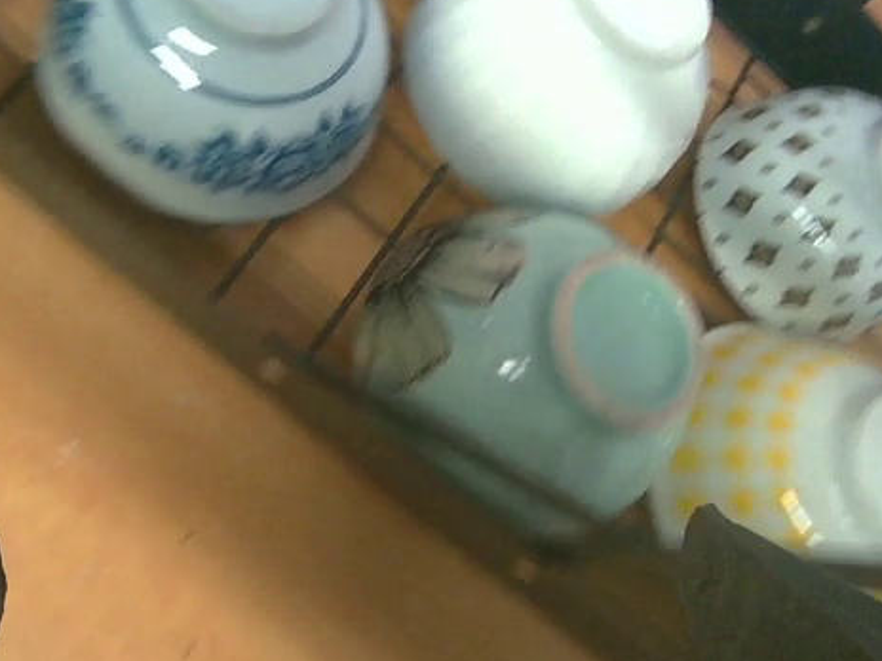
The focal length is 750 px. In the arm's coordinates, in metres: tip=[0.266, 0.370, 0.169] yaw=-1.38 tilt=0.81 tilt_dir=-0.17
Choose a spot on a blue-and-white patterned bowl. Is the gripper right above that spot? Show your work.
Blue-and-white patterned bowl: at (213, 63)
Going straight down, the gripper lands at: (168, 542)
Gap right in the picture ≈ -0.006 m (measured in the arm's xy plane; from this camera angle, the point appears right of the landing spot)
Gap up in the picture ≈ 0.131 m
Picture right, in the arm's axes = (cos(yaw), sin(yaw)) = (cos(-1.38), sin(-1.38)) = (0.190, -0.982)
Picture up, in the arm's axes = (-sin(yaw), cos(yaw)) = (0.982, 0.190)
Move = gap right × picture right + gap up × picture up = -0.006 × (0.190, -0.982) + 0.131 × (0.982, 0.190) = (0.128, 0.031) m
Target = tip + move = (0.266, 0.370) + (0.128, 0.031) = (0.394, 0.401) m
Distance to move = √(0.128² + 0.031²) = 0.132 m
Lined up (within 0.02 m)? 0.132 ≥ 0.02, so no
